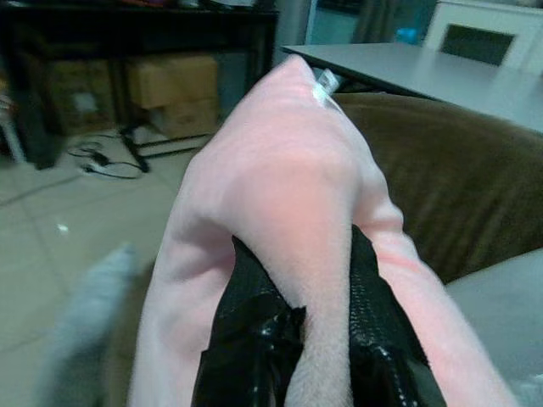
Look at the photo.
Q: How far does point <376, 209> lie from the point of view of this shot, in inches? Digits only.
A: 5.5
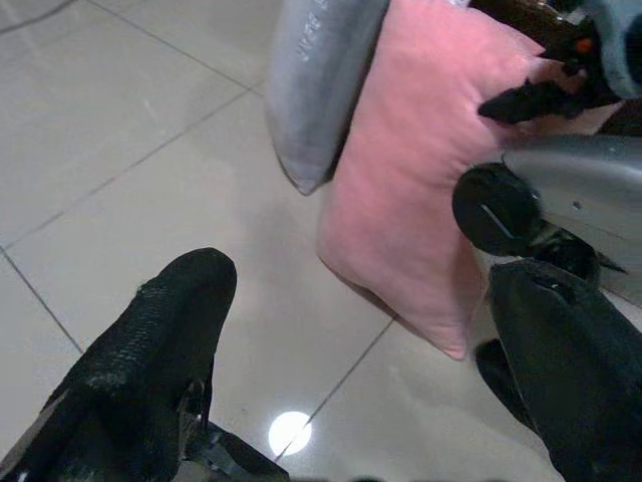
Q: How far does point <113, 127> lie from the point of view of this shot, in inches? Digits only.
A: 34.1
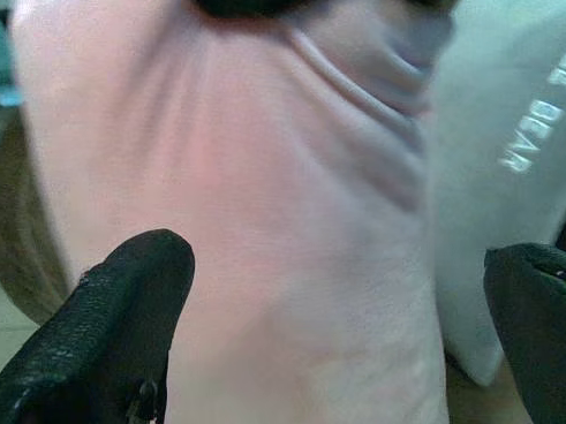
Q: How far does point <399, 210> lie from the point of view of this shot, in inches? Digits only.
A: 9.6
